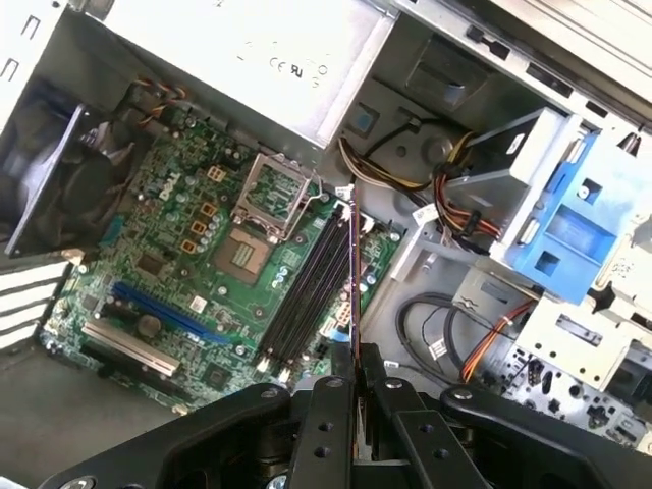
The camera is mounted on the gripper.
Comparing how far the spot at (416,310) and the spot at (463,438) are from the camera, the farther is the spot at (416,310).
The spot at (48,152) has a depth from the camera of 20.8 centimetres.
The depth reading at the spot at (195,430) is 9.0 centimetres.
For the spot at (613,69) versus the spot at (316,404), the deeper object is the spot at (613,69).
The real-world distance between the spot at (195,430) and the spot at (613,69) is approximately 24.0 centimetres.
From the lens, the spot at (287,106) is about 20.9 centimetres away.
